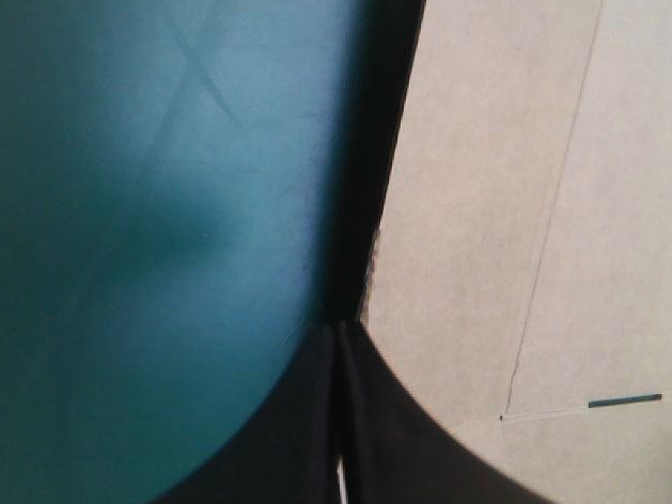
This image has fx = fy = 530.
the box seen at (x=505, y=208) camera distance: 0.222 m
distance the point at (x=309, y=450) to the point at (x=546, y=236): 0.194 m
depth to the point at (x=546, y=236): 0.237 m
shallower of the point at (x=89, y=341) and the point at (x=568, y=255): The point at (x=89, y=341)
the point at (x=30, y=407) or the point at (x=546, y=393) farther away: The point at (x=546, y=393)
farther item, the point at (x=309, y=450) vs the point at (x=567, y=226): The point at (x=567, y=226)
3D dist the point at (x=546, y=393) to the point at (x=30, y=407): 0.227 m
